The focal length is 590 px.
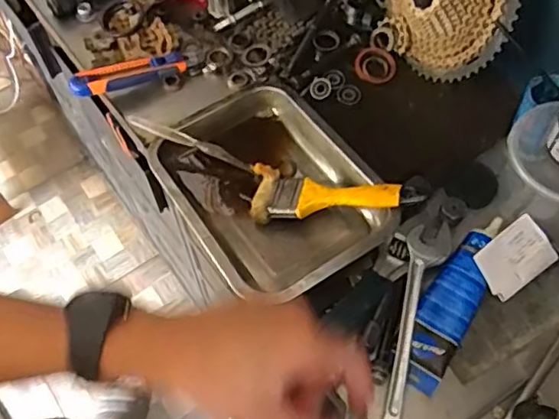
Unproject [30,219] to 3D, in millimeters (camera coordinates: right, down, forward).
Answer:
(-723, 28, 1711)

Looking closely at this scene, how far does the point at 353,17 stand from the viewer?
77.2cm

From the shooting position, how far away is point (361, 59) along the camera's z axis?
0.752 m

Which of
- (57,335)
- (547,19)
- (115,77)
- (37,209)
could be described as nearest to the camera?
(57,335)

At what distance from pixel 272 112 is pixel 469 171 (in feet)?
0.805

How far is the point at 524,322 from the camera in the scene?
593mm

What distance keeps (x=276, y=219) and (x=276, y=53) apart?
24.6 centimetres

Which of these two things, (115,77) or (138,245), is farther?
(138,245)

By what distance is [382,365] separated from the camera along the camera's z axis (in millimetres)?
564

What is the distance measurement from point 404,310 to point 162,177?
28.9 centimetres

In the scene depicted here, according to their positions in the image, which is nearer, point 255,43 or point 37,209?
point 255,43

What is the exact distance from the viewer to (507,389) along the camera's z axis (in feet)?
1.844

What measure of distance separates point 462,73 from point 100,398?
1095 millimetres

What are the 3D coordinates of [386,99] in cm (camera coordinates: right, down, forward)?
(13.3, -13.8, 73.2)

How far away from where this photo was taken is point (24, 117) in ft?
6.329

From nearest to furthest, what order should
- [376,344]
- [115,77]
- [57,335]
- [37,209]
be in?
[57,335] < [376,344] < [115,77] < [37,209]

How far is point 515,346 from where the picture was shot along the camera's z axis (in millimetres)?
582

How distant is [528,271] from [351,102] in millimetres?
288

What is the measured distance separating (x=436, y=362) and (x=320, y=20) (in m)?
0.457

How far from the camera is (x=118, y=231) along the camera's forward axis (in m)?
1.729

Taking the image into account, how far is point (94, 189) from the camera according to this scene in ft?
5.635

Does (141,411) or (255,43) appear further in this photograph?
(141,411)

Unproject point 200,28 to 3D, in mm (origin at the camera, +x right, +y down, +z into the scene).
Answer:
(-106, -245, 795)
